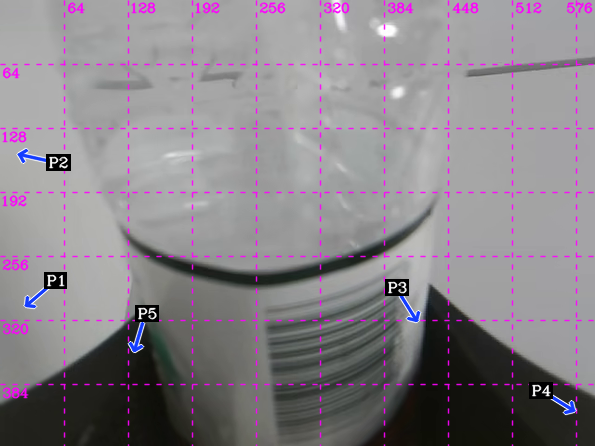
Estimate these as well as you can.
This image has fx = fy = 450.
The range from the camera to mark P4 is 63 millimetres.
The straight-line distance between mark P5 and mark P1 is 190 millimetres.
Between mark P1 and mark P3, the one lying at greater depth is mark P1.
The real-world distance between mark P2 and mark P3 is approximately 231 millimetres.
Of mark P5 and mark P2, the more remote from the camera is mark P2.
